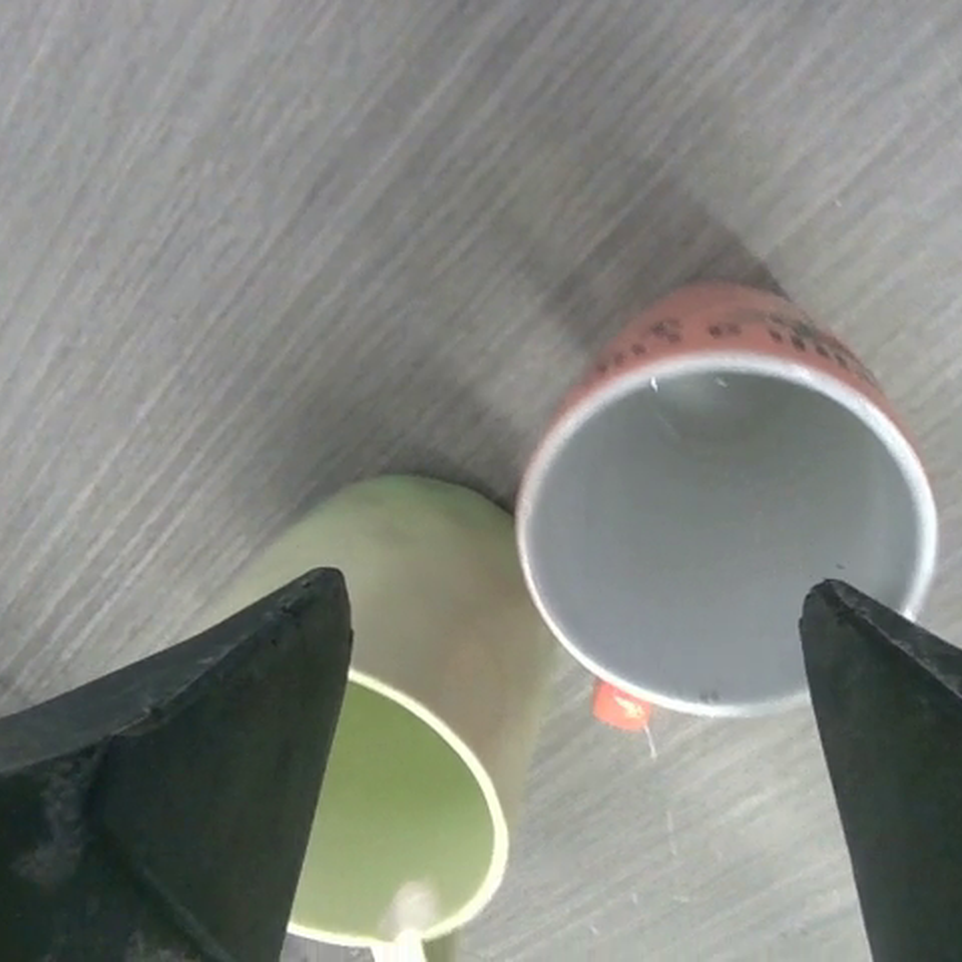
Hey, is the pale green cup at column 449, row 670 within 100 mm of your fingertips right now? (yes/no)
Yes.

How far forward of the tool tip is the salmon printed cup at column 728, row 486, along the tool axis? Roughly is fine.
6 cm.

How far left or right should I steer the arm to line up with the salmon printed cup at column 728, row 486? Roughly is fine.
4 cm to the right.

